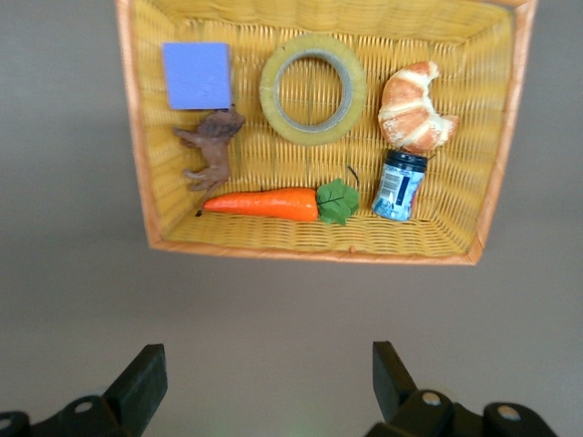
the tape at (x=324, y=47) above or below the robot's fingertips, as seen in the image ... above
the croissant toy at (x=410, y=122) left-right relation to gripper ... right
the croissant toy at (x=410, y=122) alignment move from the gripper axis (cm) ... right: 13.9, up: 13.9
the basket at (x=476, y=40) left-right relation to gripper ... right
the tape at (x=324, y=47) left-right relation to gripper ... right
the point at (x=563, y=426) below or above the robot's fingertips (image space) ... below
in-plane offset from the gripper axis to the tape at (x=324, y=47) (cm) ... right: 4.4, up: 20.9
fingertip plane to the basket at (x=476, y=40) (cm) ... 23.6
